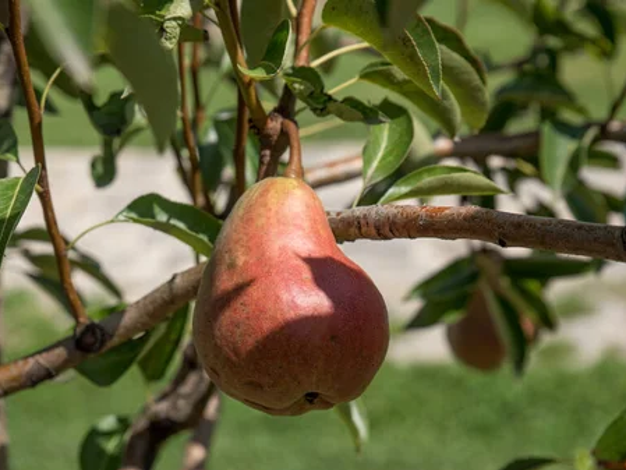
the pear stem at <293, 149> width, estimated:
5 millimetres
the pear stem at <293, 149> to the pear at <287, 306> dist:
82 millimetres
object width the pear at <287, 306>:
69 millimetres
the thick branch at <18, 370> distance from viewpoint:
695 millimetres
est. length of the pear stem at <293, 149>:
23 millimetres
